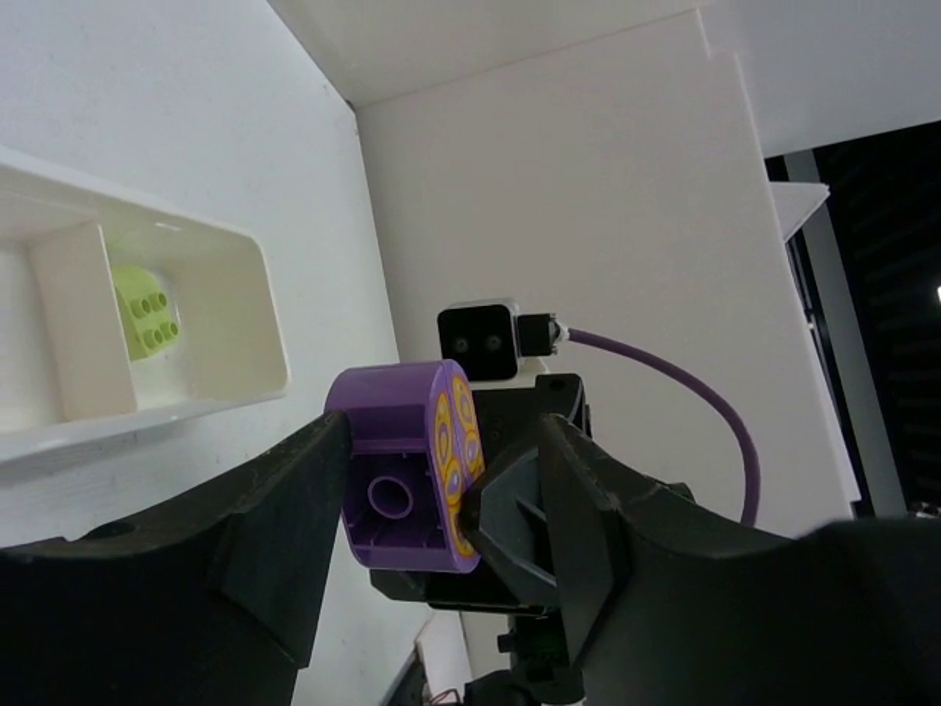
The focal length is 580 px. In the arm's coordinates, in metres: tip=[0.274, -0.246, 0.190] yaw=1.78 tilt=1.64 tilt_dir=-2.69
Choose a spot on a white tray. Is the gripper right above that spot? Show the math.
White tray: at (74, 389)
Where the gripper would land: (435, 427)
Gap right in the picture ~ 0.006 m, after correcting for the viewing angle (in raw pixels, the point is left of the landing spot)
Gap up in the picture ~ 0.082 m
Picture right, in the arm's axes = (cos(yaw), sin(yaw)) = (cos(1.78), sin(1.78)) = (-0.208, 0.978)
Picture up, in the arm's axes = (-sin(yaw), cos(yaw)) = (-0.978, -0.208)
Move = gap right * picture right + gap up * picture up = 0.006 * (-0.208, 0.978) + 0.082 * (-0.978, -0.208) = (-0.081, -0.011) m
New position = tip + move = (0.274, -0.246) + (-0.081, -0.011) = (0.193, -0.257) m
Distance to move = sqrt((-0.081)**2 + (-0.011)**2) = 0.082 m
Lined up (within 0.02 m)? 0.082 >= 0.02, so no
